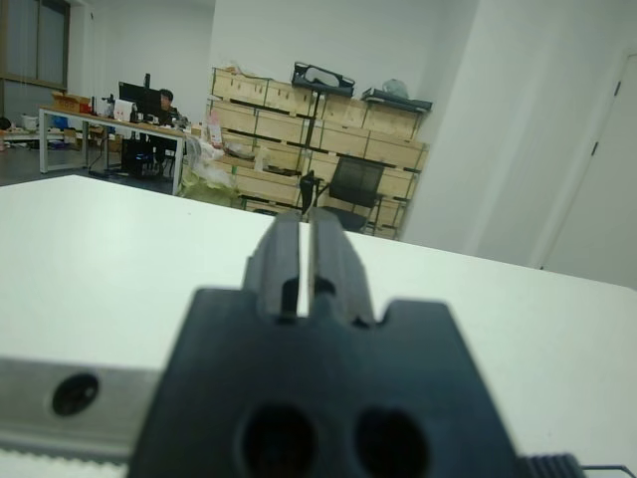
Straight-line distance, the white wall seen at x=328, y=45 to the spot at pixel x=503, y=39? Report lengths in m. 1.44
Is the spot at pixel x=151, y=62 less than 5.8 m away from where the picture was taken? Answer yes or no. yes
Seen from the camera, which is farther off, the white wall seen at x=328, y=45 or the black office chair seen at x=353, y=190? white wall
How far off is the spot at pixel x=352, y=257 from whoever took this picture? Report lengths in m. 0.09
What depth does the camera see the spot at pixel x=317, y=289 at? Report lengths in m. 0.07
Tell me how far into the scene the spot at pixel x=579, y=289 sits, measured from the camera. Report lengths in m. 0.58
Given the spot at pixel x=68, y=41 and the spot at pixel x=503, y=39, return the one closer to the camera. spot at pixel x=503, y=39
